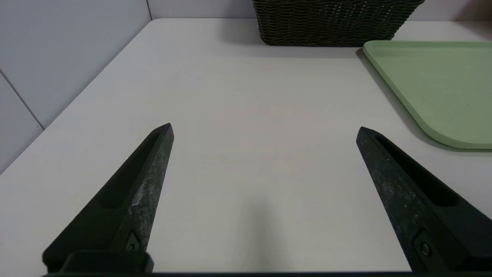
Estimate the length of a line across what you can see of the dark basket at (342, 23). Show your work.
True span ≈ 24.1 cm
Edge pixels: (258, 23), (403, 23)
Apparent span = 403 − 258 = 145 px
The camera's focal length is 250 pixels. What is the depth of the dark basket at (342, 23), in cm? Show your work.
Depth = focal length × true span / apparent span = 250 × 24.1 / 145 = 41.6 cm
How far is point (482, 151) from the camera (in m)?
0.250
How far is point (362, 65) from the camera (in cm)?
39.4
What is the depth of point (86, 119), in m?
0.297
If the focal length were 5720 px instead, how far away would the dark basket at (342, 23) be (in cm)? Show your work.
Depth = focal length × true span / apparent span = 5720 × 24.1 / 145 = 950.7 cm
